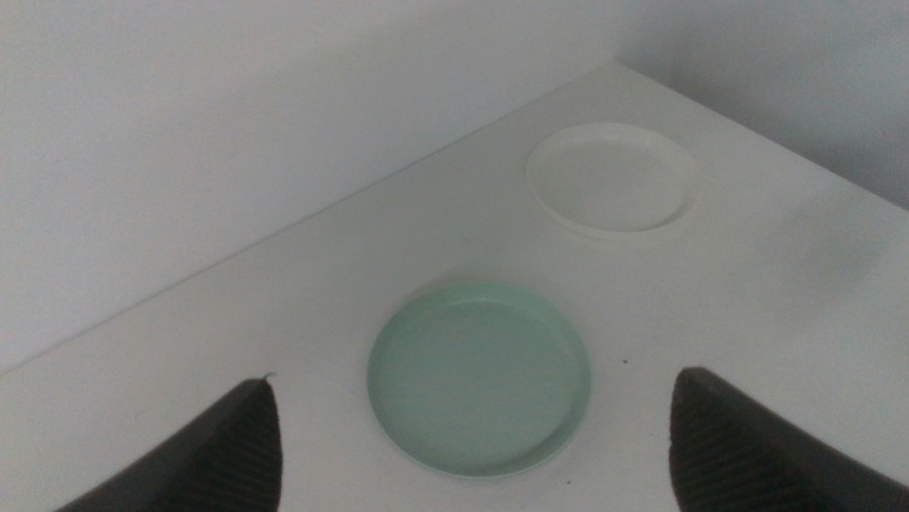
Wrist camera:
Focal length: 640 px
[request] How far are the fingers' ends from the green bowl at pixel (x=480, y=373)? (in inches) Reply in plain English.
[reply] Straight-line range from the fingertips to the green bowl: 17.4 in.
